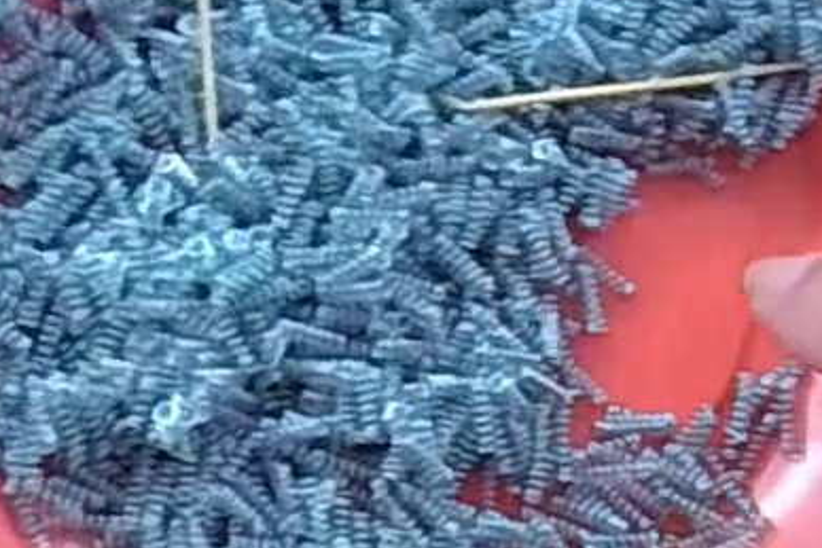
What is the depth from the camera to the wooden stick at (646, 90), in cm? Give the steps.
Edges: (449, 108), (807, 68)
Real span across the line of sight ≈ 5.7 cm
Span in pixels = √((807 − 449)² + (108 − 68)²) = 360 px
Focal length ≈ 1320 px
Distance = focal length × real span / span in pixels = 1320 × 5.7 / 360 = 20.9 cm
